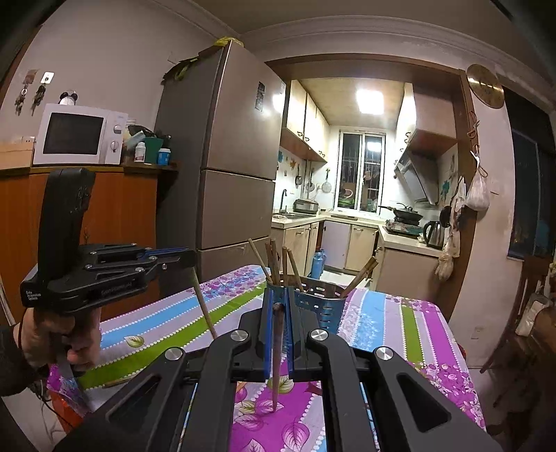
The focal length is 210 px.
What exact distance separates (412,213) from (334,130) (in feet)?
6.958

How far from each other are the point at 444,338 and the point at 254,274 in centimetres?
67.3

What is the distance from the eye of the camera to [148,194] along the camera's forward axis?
843 millimetres

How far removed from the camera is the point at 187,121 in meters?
0.884

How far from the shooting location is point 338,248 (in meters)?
2.991

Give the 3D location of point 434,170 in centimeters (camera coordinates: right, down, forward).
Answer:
(158.3, -66.8, 163.9)

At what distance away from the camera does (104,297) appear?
10.6cm

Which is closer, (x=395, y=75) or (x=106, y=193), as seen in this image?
(x=106, y=193)

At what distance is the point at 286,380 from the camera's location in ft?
0.982

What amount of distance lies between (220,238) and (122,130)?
2.273 feet

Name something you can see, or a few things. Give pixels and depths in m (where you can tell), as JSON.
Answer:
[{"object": "orange cabinet", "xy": [115, 209], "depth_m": 0.700}, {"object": "microwave", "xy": [78, 136]}, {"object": "tall fridge", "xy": [229, 167], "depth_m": 0.929}]

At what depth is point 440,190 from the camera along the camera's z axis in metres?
1.565

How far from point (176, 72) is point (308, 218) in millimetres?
1963

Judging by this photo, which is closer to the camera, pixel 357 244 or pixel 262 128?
pixel 262 128

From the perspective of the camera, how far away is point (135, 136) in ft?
2.338

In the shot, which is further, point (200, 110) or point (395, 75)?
point (395, 75)

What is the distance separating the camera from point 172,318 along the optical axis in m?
0.432

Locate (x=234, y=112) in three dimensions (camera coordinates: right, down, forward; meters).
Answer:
(-0.195, -0.581, 0.864)
